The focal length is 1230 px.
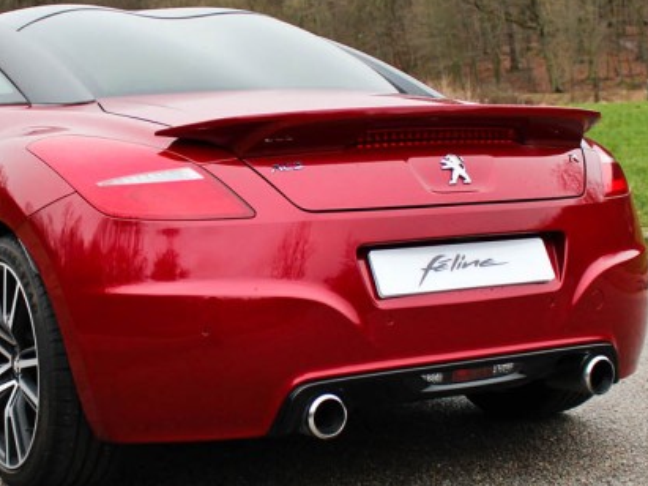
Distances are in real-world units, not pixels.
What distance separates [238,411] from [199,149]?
2.13 feet

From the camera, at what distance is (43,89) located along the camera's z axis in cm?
372

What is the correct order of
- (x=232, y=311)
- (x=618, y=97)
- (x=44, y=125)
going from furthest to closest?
1. (x=618, y=97)
2. (x=44, y=125)
3. (x=232, y=311)

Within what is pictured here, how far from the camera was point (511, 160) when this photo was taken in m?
3.39

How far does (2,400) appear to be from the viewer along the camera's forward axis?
11.4ft

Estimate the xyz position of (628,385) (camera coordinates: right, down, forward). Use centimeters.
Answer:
(113, 53, 474)

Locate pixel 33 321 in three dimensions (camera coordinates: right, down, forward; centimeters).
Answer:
(-76, 21, 319)

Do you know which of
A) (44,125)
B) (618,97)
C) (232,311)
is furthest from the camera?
(618,97)

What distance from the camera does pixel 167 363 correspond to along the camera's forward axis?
2.96m

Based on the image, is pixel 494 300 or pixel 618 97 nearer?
pixel 494 300

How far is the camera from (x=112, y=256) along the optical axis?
2.97m

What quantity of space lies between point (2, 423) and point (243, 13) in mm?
1877

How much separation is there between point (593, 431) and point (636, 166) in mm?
16649

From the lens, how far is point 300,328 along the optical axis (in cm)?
293

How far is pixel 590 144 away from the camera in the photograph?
372cm

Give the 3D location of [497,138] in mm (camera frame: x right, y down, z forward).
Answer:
(468, -285, 3403)

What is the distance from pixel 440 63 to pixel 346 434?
67.1m

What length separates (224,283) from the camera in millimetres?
2917

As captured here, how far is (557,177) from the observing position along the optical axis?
3.46m

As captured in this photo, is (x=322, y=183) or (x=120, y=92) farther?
(x=120, y=92)

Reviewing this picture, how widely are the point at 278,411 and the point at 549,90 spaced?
70094 millimetres

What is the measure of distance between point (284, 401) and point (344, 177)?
572mm

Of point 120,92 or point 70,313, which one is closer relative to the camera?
point 70,313
